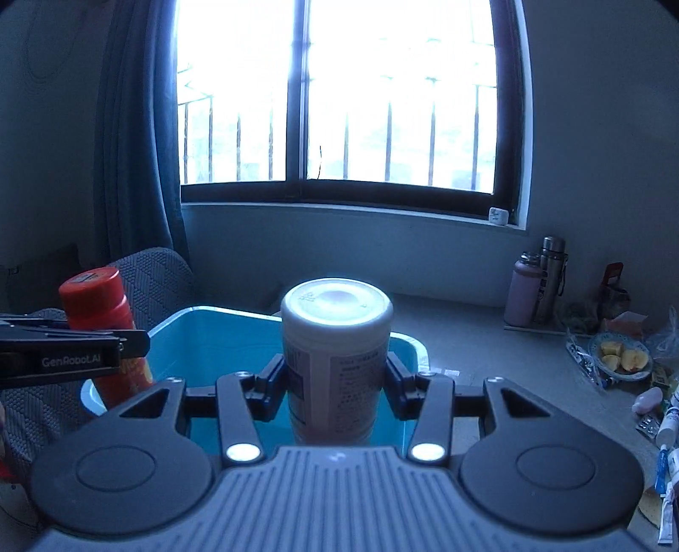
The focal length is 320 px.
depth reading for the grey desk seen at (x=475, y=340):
68 centimetres
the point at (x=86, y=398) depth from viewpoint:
20 centimetres
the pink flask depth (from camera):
71 centimetres
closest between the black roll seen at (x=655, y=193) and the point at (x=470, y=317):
Not visible
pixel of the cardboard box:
Not in the image
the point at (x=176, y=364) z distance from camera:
36 centimetres
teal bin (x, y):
(x=204, y=336)
